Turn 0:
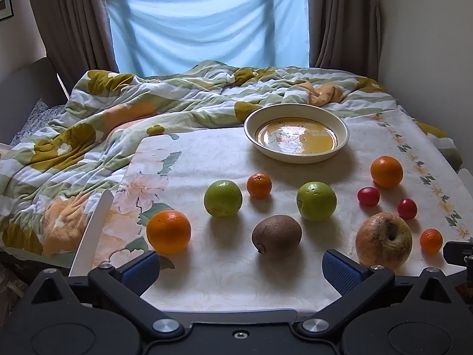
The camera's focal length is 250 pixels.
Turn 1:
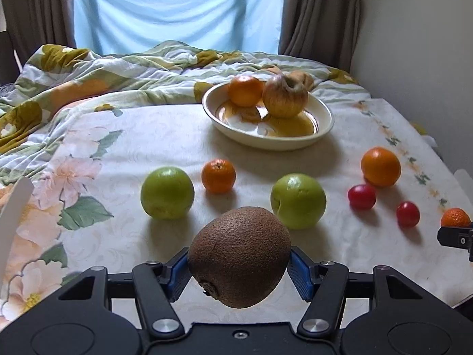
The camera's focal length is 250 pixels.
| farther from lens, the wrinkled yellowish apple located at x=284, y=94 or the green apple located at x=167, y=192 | The wrinkled yellowish apple |
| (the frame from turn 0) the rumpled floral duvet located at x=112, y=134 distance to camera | 0.876 m |
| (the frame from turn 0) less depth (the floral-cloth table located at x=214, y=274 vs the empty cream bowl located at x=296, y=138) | The floral-cloth table |
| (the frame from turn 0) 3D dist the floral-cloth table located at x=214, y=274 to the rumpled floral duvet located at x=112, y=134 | 0.817 m |
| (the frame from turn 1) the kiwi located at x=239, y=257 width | 0.053 m |
